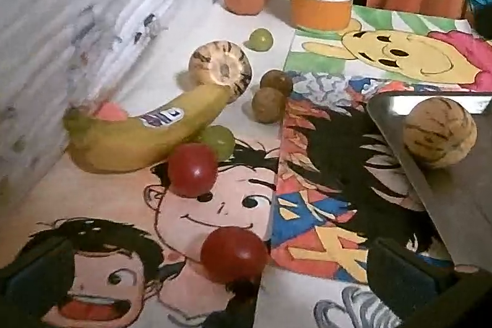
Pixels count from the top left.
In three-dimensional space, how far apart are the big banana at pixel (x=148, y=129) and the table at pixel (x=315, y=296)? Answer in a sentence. The distance from the big banana at pixel (x=148, y=129) to the table at pixel (x=315, y=296) is 14.4 cm.
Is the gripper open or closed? Open.
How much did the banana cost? Can't tell from the photo.
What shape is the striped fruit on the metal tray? Round, like a ball.
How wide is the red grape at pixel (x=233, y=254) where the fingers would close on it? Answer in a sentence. The estimated width of the red grape at pixel (x=233, y=254) is 3.2 cm.
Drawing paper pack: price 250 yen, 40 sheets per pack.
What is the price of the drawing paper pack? 250 yen.
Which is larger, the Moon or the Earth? The Earth is larger than the Moon.
